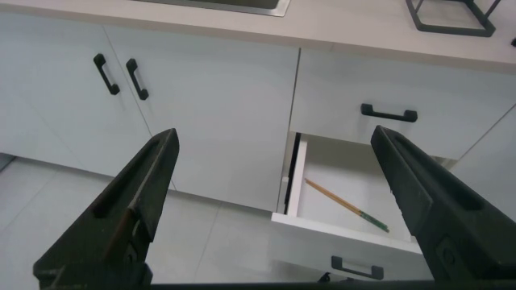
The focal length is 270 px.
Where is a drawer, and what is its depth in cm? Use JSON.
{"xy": [461, 99], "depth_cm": 45.6}
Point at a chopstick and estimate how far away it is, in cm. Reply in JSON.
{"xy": [325, 192], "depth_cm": 71.5}
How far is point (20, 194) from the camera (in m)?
1.10
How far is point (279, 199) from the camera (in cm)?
86.0
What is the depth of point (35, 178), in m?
1.15
